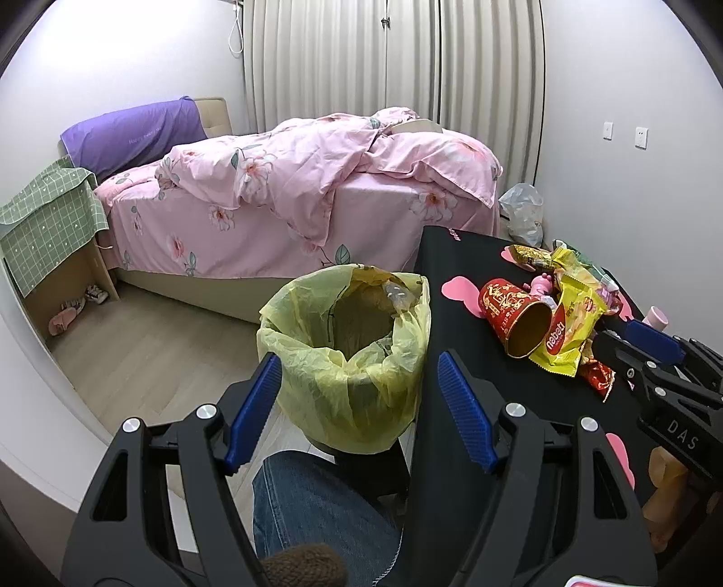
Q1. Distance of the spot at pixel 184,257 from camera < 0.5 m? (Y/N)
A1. N

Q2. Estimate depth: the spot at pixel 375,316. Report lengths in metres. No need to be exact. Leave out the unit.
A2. 0.42

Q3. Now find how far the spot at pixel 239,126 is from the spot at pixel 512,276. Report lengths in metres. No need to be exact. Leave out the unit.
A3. 2.81

